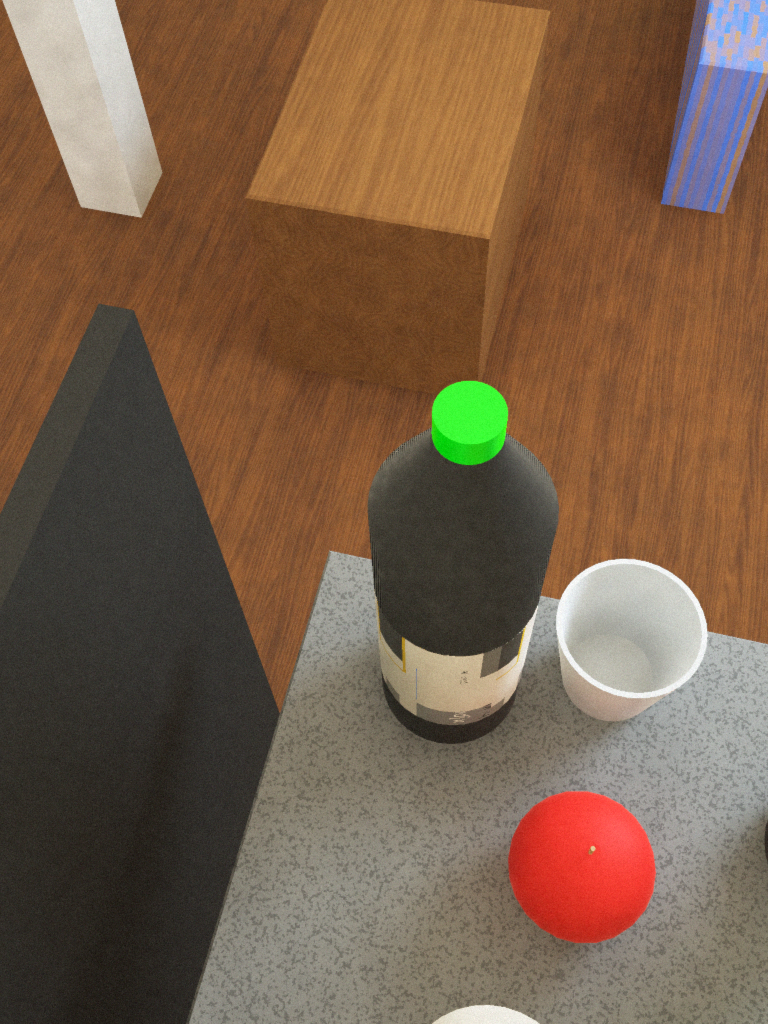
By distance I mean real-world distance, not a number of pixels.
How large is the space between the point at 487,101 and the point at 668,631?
111.1 cm

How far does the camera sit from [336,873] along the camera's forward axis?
0.650m

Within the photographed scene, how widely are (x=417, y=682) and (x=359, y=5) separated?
137.8 centimetres

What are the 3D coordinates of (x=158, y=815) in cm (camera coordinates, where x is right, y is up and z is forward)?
(-16.7, -22.5, 80.7)

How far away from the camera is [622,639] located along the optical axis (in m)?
0.711

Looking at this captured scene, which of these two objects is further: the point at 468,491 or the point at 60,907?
the point at 60,907

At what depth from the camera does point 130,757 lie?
71.7cm

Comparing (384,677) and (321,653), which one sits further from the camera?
(321,653)

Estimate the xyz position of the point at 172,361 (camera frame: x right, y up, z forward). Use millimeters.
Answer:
(-358, 255, 1845)

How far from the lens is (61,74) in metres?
1.734

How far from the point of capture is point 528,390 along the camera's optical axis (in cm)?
179.7

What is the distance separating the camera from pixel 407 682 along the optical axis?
2.004ft

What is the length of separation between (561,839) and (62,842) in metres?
0.284

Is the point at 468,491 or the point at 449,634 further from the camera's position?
the point at 449,634

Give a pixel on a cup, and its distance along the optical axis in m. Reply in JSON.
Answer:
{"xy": [627, 637], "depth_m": 0.709}

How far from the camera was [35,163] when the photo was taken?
2073 mm

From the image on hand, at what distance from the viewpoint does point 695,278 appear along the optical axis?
6.227ft

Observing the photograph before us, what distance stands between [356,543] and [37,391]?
0.612 metres
